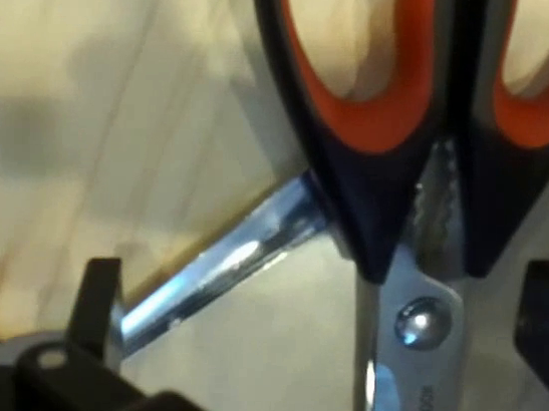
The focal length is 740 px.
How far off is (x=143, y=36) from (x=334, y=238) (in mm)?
71

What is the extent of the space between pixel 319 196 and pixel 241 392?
0.194 ft

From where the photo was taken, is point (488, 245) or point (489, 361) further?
point (489, 361)

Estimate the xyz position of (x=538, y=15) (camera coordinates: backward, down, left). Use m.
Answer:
(-0.187, -0.046, -0.063)

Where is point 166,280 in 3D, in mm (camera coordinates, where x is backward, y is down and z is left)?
(-187, 19, 28)

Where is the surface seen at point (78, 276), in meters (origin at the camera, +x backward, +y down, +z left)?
(-0.183, 0.018, 0.050)

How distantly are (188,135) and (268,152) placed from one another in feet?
0.067

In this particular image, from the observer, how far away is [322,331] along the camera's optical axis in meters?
0.202

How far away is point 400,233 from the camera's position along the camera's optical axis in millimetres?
180

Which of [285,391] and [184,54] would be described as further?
[285,391]

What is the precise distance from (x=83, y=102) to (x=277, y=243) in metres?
0.060

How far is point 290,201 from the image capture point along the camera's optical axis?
18.6 centimetres

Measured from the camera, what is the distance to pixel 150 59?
0.561ft

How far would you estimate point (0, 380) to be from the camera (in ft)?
0.367

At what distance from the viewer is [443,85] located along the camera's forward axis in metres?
0.168

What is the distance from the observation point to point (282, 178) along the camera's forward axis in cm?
18.6

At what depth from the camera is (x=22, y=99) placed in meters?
0.167

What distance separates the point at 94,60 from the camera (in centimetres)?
16.8

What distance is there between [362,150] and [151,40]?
55 mm

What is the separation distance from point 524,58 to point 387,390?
0.093 metres
